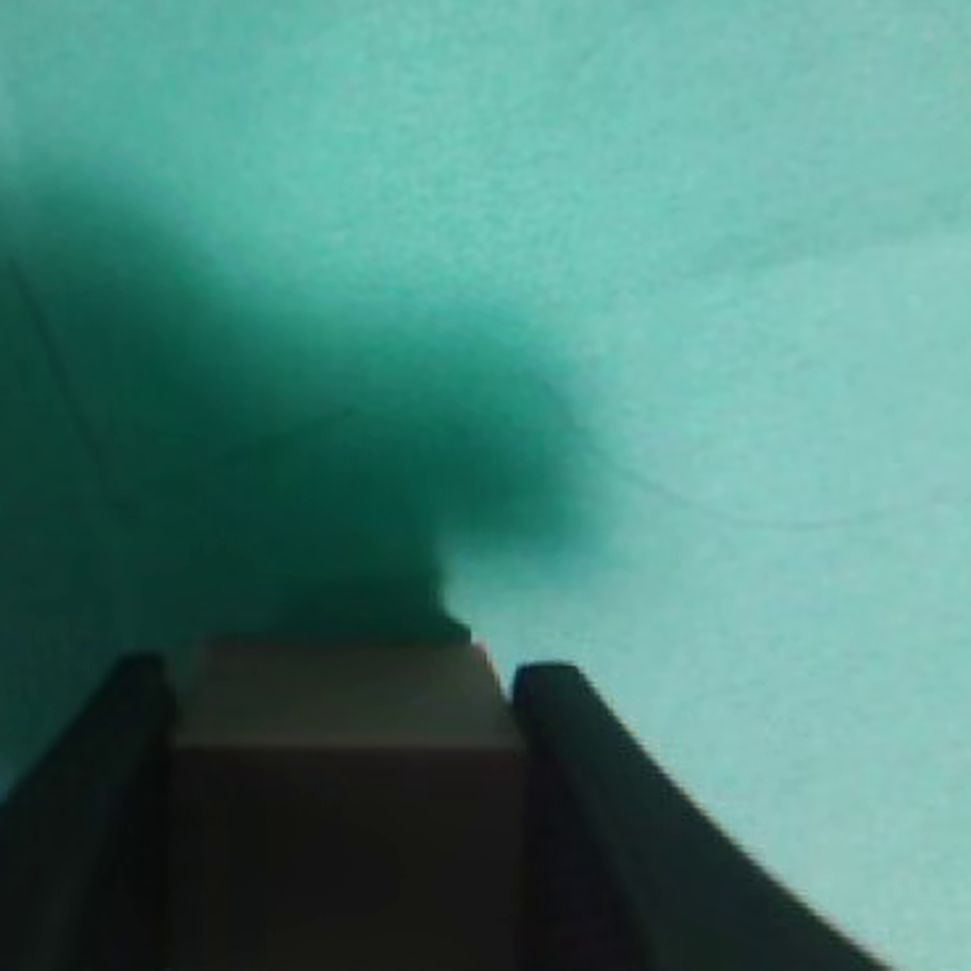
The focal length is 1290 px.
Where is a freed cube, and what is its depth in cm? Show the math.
Location: (348, 774)
Edge pixels: (171, 845), (519, 850)
Apparent size = sqrt((519 - 171)**2 + (850 - 845)**2) = 348 px
Real size ~ 2.8 cm
Depth = focal length * real size / apparent size = 1290 * 2.8 / 348 = 10.4 cm
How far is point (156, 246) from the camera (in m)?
0.134
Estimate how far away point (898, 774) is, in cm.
14.6
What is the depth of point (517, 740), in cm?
10.6
